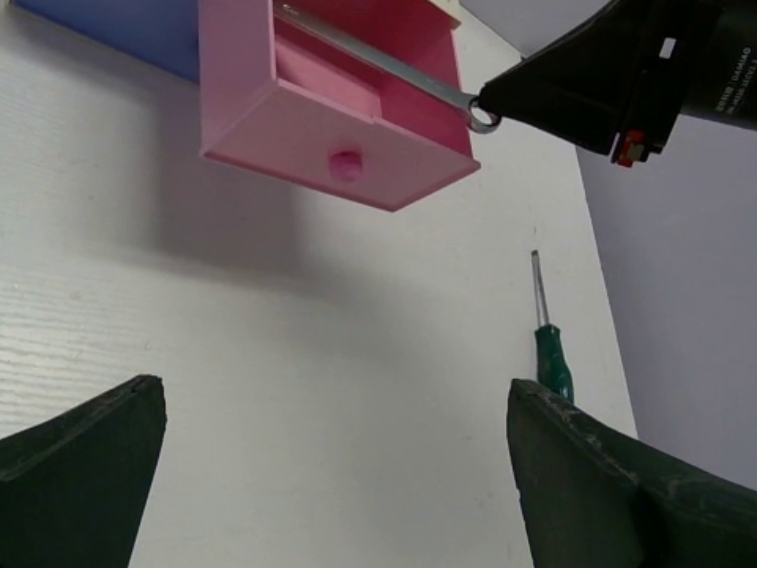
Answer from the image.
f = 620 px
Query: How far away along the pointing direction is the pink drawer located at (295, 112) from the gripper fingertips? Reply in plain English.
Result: 18.7 cm more.
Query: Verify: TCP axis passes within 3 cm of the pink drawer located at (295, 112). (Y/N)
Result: N.
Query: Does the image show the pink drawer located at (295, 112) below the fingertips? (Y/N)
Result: N.
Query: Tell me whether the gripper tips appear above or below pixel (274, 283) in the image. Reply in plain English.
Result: In the image, the gripper tips are below pixel (274, 283).
